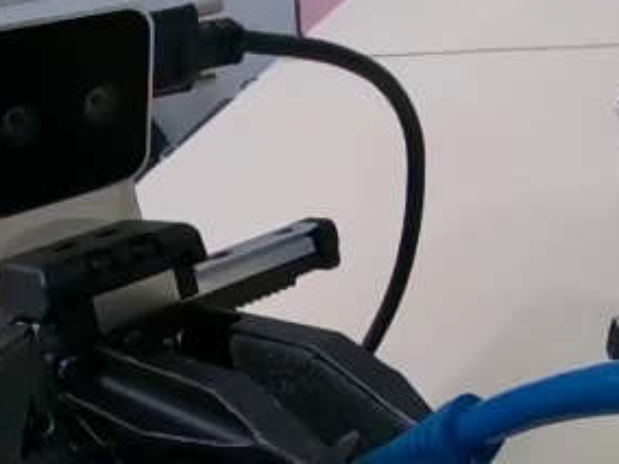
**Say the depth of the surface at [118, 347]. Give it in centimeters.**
15.9

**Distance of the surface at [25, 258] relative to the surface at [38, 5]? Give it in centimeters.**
4.8

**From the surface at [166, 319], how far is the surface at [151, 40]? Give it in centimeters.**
5.6

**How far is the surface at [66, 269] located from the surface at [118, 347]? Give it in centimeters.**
1.8

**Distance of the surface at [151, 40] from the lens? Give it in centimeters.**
16.7

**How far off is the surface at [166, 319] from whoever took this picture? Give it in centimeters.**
17.7

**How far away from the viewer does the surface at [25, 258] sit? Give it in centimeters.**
16.6

